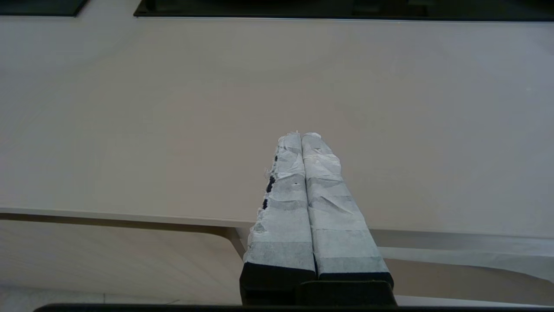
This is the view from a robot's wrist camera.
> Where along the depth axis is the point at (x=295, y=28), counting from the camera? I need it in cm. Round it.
37 centimetres
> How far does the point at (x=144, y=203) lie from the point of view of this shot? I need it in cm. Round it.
24 centimetres
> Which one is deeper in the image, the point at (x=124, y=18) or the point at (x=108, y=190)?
the point at (x=124, y=18)
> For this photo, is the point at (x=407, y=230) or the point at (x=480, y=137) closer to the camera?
the point at (x=407, y=230)
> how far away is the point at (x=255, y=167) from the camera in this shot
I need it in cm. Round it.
26 centimetres
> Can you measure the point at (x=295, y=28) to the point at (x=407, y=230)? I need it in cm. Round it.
28 centimetres
